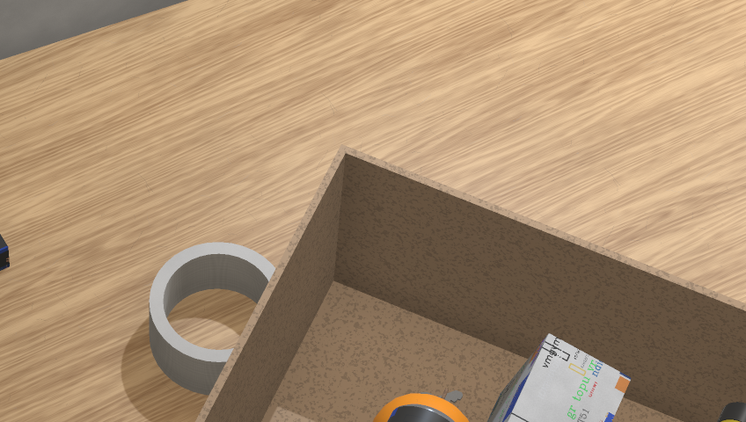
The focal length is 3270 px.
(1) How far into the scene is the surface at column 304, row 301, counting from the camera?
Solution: 2.23 m
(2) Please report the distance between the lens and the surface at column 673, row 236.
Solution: 2.34 m
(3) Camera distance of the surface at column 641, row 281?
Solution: 2.14 m
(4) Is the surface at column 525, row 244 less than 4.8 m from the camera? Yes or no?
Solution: yes
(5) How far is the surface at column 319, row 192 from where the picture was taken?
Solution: 2.14 m
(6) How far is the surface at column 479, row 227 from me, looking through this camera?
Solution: 2.17 m
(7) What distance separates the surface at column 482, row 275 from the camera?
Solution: 2.21 m
